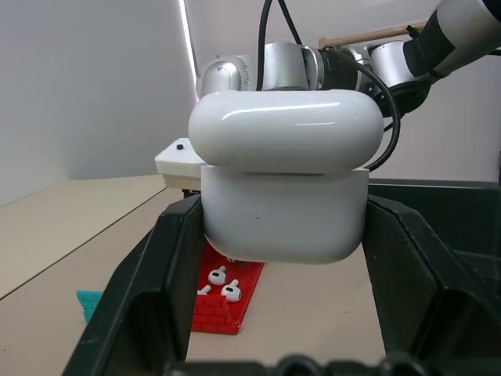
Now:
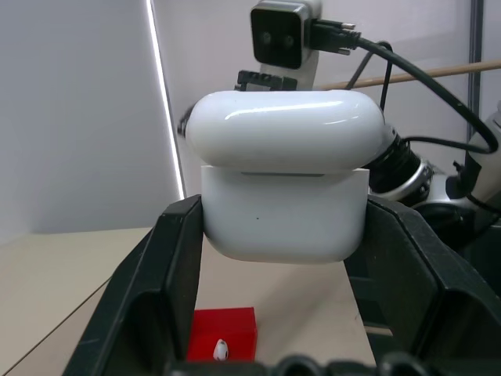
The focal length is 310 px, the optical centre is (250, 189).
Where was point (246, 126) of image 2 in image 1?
moved
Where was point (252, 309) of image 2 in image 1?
hidden
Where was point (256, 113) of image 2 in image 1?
moved
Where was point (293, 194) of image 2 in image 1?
moved
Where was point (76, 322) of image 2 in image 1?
[106, 238]
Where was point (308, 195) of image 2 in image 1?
moved
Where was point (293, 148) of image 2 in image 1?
moved
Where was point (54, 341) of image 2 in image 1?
[88, 250]
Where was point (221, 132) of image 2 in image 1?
moved
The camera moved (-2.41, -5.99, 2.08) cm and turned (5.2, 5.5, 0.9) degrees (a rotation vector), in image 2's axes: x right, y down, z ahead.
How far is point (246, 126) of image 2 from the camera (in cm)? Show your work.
Match in image 1: it moved, so can't triangulate
Depth ≈ 7.6 cm
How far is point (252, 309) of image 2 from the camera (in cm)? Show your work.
Match in image 1: hidden, so can't triangulate
Depth ≈ 32.5 cm
